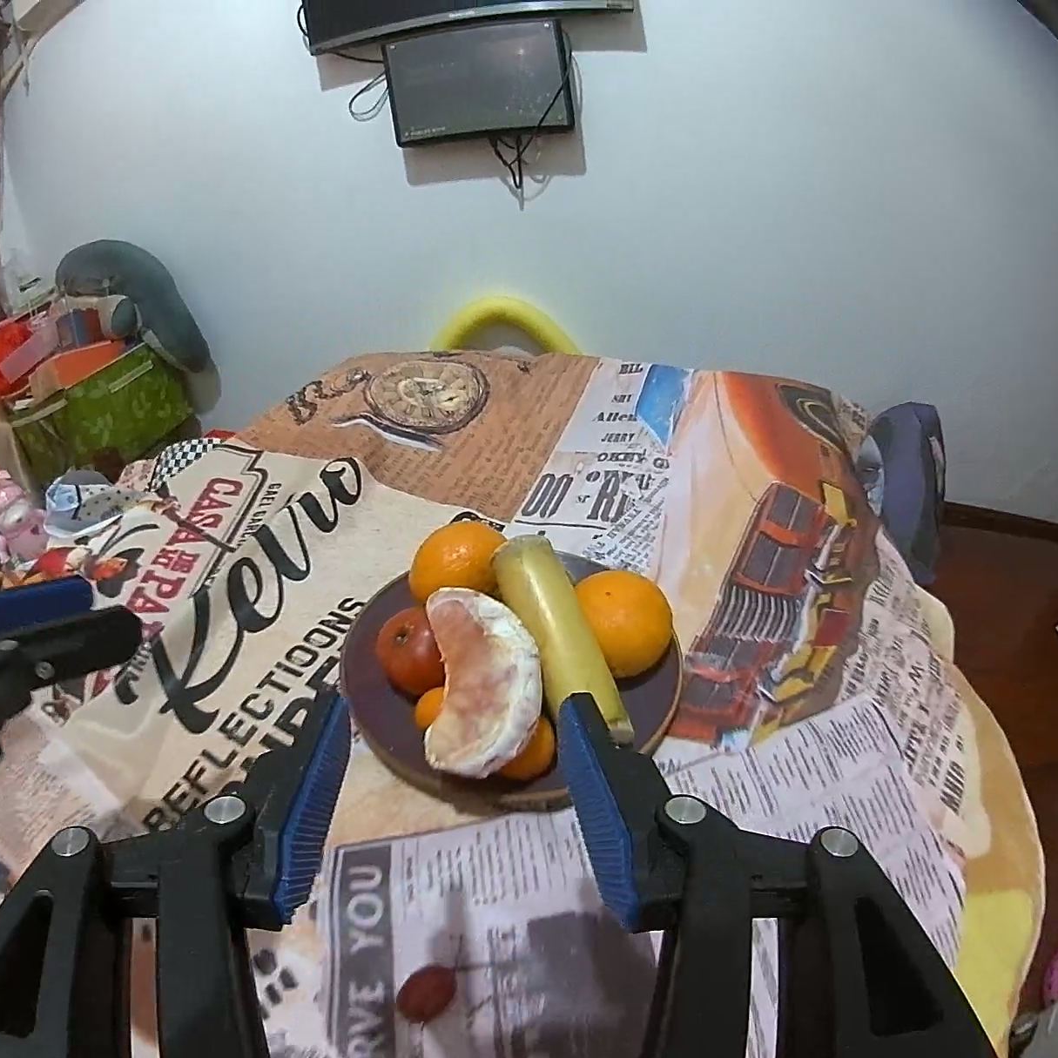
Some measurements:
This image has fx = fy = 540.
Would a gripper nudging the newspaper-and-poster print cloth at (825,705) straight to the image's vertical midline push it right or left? left
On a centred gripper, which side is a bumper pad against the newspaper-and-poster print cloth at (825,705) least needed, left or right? left
